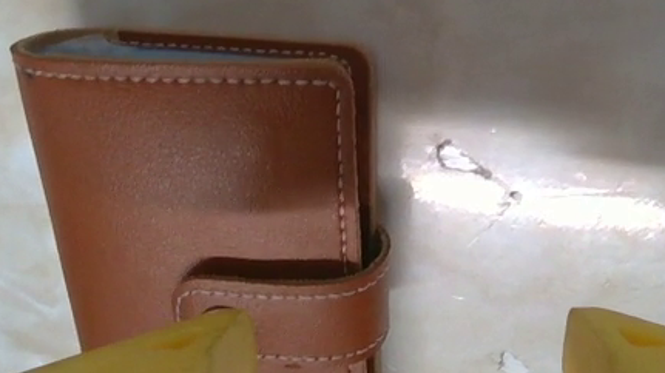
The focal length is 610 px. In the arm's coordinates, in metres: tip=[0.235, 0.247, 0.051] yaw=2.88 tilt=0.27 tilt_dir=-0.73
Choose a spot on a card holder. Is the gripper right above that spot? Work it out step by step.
Card holder: pixel (205, 194)
Where the gripper would land: (455, 207)
Error right in the image ~ -0.044 m
Error up in the image ~ 0.011 m
Image right, in the arm's axes = (cos(yaw), sin(yaw)) = (cos(2.88), sin(2.88)) = (-0.966, 0.259)
Image up, in the arm's axes = (-sin(yaw), cos(yaw)) = (-0.259, -0.966)
Move = error right * image right + error up * image up = -0.044 * (-0.966, 0.259) + 0.011 * (-0.259, -0.966) = (0.040, -0.022) m
New position = tip + move = (0.235, 0.247) + (0.040, -0.022) = (0.275, 0.225) m
Length of the move = sqrt(0.040**2 + (-0.022)**2) = 0.046 m
Lined up (within 0.02 m)? 0.046 >= 0.02, so no
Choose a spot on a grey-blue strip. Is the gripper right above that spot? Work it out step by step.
Grey-blue strip: pixel (175, 48)
Where the gripper would land: (455, 207)
Error right in the image ~ -0.056 m
Error up in the image ~ 0.036 m
Image right, in the arm's axes = (cos(yaw), sin(yaw)) = (cos(2.88), sin(2.88)) = (-0.966, 0.259)
Image up, in the arm's axes = (-sin(yaw), cos(yaw)) = (-0.259, -0.966)
Move = error right * image right + error up * image up = -0.056 * (-0.966, 0.259) + 0.036 * (-0.259, -0.966) = (0.045, -0.049) m
New position = tip + move = (0.235, 0.247) + (0.045, -0.049) = (0.280, 0.198) m
Length of the move = sqrt(0.045**2 + (-0.049)**2) = 0.067 m
Lined up (within 0.02 m)? 0.067 >= 0.02, so no
